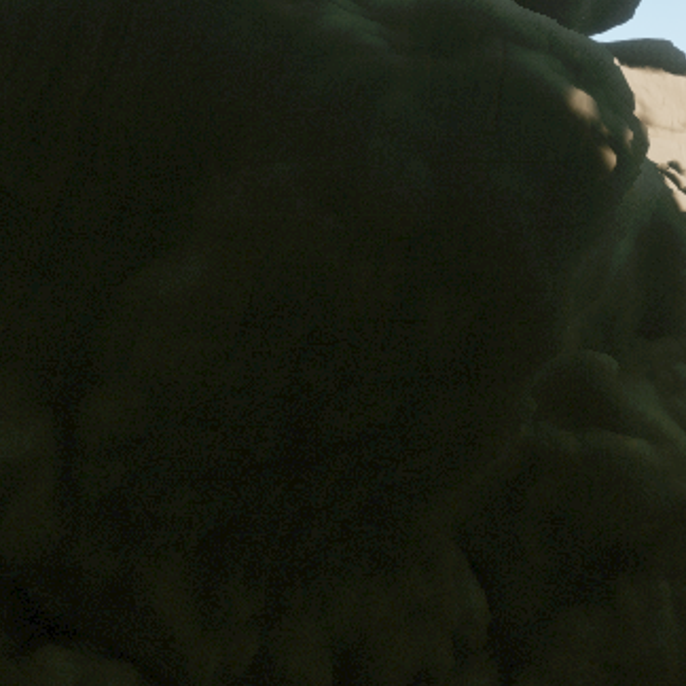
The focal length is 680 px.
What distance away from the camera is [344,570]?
22.4 m

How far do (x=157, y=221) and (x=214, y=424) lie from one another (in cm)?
734

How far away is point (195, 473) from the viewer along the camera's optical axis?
760 inches

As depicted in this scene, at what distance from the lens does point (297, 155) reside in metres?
20.3

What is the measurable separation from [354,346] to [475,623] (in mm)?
11826

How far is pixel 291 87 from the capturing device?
69.3ft

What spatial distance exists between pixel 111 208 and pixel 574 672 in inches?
834

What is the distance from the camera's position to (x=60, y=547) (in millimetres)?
18983

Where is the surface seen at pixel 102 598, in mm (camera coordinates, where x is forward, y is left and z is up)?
(20044, 6252, -6758)

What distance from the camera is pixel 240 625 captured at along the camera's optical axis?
68.3 feet

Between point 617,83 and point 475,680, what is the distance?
73.0 ft

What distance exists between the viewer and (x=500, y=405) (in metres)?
21.3

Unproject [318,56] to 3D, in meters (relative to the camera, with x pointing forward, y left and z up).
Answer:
(21.54, 0.69, 9.30)

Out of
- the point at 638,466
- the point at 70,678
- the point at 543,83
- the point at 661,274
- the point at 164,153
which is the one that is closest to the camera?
the point at 70,678

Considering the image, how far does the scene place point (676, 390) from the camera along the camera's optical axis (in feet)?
111

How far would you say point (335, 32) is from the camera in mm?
21970

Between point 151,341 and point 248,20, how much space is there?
1068 centimetres

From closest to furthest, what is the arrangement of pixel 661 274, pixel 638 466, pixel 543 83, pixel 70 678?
pixel 70 678 → pixel 543 83 → pixel 638 466 → pixel 661 274

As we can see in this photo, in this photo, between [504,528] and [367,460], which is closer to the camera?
[367,460]

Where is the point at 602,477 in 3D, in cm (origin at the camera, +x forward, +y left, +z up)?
(2615, -1040, -529)

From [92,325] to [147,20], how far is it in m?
9.26

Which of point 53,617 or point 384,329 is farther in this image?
point 53,617
